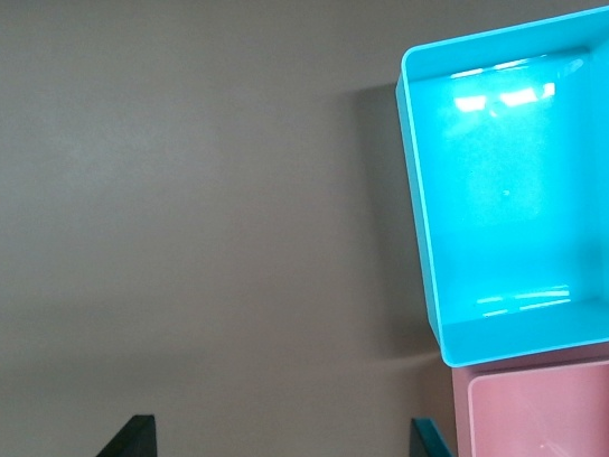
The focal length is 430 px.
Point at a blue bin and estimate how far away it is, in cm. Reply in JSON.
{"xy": [534, 122], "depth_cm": 49.9}
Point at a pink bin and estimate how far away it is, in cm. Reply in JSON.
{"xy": [572, 422], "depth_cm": 57.3}
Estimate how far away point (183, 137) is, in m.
0.508
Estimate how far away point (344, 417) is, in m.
0.576
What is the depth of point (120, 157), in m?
0.514
